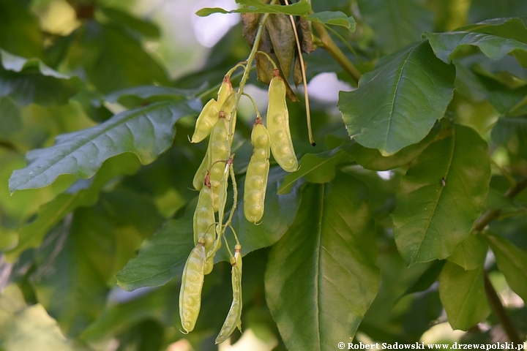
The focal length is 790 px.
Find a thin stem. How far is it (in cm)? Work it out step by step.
Position in the image: (246, 74)
Opposite edges: (228, 151), (271, 2)
Apparent size = sqrt((271 - 228)^2 + (151 - 2)^2) = 155 px
True size ≈ 7.1 cm
Depth = focal length * true size / apparent size = 790 * 7.1 / 155 = 36.2 cm
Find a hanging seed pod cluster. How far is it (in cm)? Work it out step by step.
Position in the image: (255, 169)
Opposite edges: (191, 330), (279, 17)
Apparent size = sqrt((279 - 191)^2 + (330 - 17)^2) = 325 px
True size ≈ 14.6 cm
Depth = focal length * true size / apparent size = 790 * 14.6 / 325 = 35.5 cm
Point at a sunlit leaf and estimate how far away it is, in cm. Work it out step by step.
Position in the image: (103, 145)
Opposite edges: (9, 180), (195, 111)
Apparent size = sqrt((195 - 9)^2 + (180 - 111)^2) = 198 px
True size ≈ 9.9 cm
Depth = focal length * true size / apparent size = 790 * 9.9 / 198 = 39.5 cm
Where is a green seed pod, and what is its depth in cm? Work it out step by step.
Position in the image: (280, 125)
Opposite edges: (274, 69), (286, 171)
Apparent size = sqrt((286 - 274)^2 + (171 - 69)^2) = 103 px
True size ≈ 4.7 cm
Depth = focal length * true size / apparent size = 790 * 4.7 / 103 = 36.0 cm
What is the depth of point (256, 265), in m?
0.515
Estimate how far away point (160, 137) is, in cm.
40.9
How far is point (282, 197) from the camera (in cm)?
40.7
